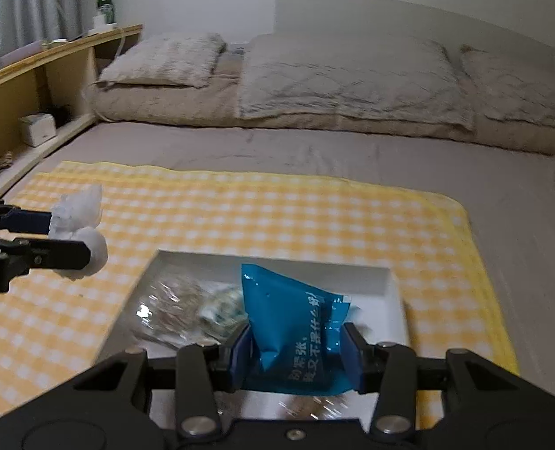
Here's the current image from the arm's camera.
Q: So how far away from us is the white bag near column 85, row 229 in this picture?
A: 18.9 centimetres
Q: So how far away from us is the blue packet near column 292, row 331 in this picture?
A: 12.8 centimetres
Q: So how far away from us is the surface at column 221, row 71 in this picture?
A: 99.6 centimetres
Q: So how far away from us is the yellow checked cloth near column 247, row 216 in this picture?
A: 57.7 centimetres
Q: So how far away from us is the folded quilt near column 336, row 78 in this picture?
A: 89.0 centimetres
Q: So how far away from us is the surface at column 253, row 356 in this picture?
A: 12.3 centimetres
